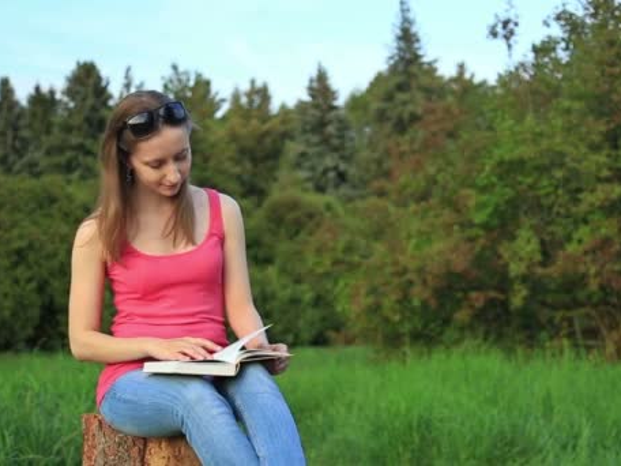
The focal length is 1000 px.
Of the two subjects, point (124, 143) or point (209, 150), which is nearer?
point (124, 143)

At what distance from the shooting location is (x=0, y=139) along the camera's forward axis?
29.6m

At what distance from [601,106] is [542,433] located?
499cm

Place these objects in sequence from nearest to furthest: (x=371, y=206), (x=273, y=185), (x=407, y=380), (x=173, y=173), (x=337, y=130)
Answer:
(x=173, y=173), (x=407, y=380), (x=371, y=206), (x=273, y=185), (x=337, y=130)

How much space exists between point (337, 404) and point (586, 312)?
153 inches

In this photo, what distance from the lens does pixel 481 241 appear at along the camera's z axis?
972 cm

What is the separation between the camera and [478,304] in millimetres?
9568

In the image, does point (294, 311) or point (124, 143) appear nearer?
point (124, 143)

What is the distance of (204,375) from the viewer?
2940 mm

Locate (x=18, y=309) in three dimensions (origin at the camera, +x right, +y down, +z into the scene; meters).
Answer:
(-3.85, 1.01, 13.35)

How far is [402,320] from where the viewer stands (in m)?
10.5

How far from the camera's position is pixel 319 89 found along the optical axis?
31024mm

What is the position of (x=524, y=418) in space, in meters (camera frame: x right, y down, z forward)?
(1.20, 1.04, 5.57)

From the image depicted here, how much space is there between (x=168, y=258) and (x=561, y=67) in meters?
7.86

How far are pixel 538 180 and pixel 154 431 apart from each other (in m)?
7.23

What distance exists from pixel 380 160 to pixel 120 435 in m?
24.9

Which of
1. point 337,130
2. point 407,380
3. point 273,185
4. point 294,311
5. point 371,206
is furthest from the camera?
point 337,130

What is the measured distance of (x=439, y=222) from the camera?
33.1 ft

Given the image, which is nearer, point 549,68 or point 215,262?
point 215,262

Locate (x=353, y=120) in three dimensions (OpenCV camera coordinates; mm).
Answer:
(1573, -4118, 36686)

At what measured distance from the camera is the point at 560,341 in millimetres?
9688

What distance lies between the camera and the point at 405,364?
9.48 m

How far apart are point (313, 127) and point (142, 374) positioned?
28204mm
